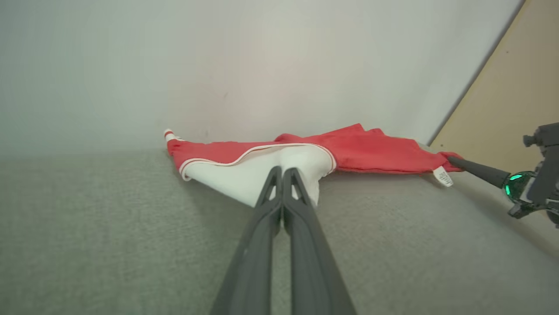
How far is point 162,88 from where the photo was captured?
14.16 inches

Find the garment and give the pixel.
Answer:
[376, 151]

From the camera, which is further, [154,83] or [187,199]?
[154,83]

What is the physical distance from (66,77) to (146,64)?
4.18 inches

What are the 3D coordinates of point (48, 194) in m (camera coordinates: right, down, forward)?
(-0.147, 0.027, 0.128)

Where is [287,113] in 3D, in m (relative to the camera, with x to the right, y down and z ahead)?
(0.024, -0.096, 0.530)

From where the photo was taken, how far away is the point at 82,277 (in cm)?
9.3

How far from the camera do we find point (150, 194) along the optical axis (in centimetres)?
15.0

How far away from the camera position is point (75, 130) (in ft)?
1.041

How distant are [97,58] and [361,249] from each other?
40.2 centimetres

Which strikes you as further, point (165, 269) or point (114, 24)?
point (114, 24)

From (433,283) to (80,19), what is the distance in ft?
1.537

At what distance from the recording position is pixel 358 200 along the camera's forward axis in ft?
0.710

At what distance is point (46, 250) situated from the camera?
0.098 meters

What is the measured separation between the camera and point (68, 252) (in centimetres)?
10.0

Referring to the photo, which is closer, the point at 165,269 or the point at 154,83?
the point at 165,269

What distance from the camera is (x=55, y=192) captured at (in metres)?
0.131

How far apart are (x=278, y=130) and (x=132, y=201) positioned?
424 mm
